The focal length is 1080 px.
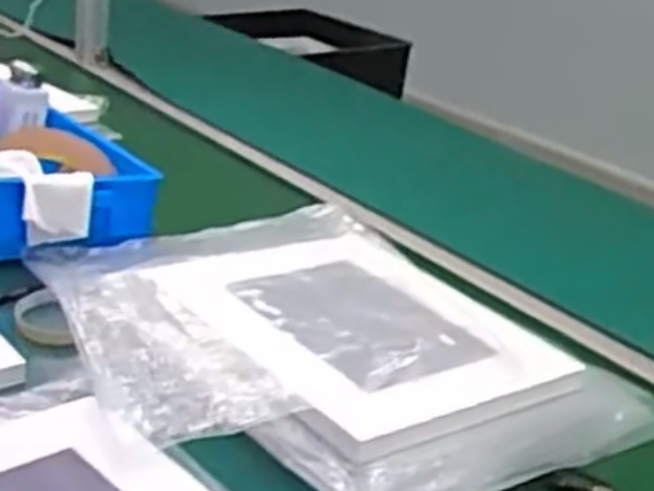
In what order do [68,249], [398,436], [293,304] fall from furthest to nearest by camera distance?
[68,249], [293,304], [398,436]

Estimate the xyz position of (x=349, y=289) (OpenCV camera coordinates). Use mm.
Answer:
(21, 42, 1020)

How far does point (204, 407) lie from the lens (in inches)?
31.69

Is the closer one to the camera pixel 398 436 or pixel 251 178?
pixel 398 436

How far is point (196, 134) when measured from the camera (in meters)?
1.840

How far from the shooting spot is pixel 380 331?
3.095 feet

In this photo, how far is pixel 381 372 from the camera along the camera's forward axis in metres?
0.855

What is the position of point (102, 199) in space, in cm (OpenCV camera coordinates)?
(-24.8, -5.1, 118.0)

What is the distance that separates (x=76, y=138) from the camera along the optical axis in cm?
129.4

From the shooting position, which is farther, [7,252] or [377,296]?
[7,252]

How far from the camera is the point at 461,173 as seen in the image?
2.146m

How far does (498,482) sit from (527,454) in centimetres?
4.5

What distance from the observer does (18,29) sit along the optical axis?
2500mm

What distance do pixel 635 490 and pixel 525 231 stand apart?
1.072 metres

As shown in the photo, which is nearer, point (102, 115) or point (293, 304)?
point (293, 304)

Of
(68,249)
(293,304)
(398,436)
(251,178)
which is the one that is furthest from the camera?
(251,178)

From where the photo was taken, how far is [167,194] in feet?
5.817

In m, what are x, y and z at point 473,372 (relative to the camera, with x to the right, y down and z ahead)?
(0.120, 0.104, 0.888)

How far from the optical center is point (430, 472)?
784 millimetres

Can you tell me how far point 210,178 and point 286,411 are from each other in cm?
101.0

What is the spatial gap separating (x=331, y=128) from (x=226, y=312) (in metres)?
1.427

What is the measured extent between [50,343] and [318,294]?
253 mm

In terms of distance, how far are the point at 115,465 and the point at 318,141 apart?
1623mm
